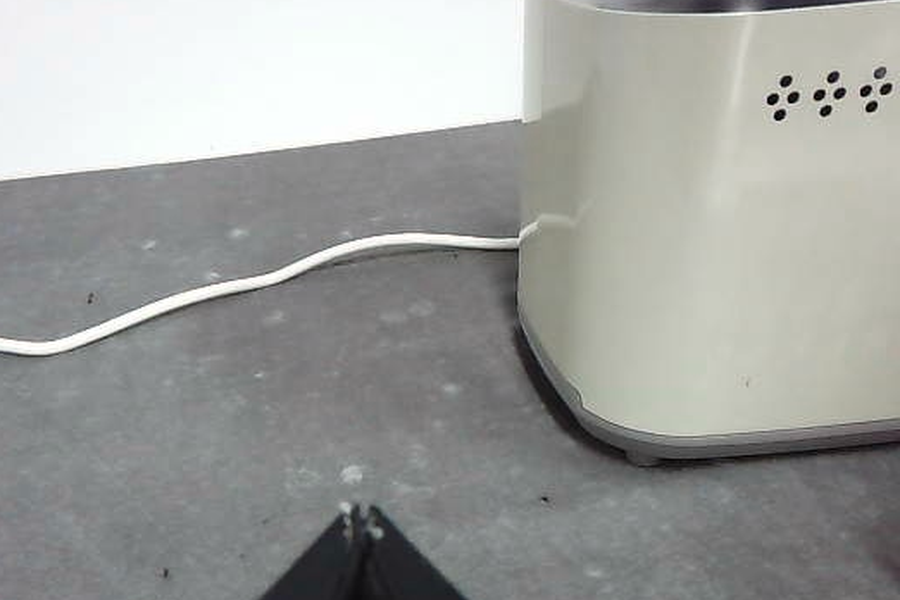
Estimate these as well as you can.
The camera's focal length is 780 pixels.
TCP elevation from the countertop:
12 cm
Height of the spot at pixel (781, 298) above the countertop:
8 cm
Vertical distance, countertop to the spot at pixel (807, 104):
14 cm
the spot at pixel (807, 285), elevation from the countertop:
8 cm
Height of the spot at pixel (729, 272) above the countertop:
9 cm
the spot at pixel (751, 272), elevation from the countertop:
9 cm
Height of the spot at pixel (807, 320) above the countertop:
7 cm
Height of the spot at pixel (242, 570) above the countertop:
0 cm
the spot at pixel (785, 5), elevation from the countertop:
17 cm
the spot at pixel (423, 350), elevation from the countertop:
0 cm
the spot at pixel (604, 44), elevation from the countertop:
16 cm
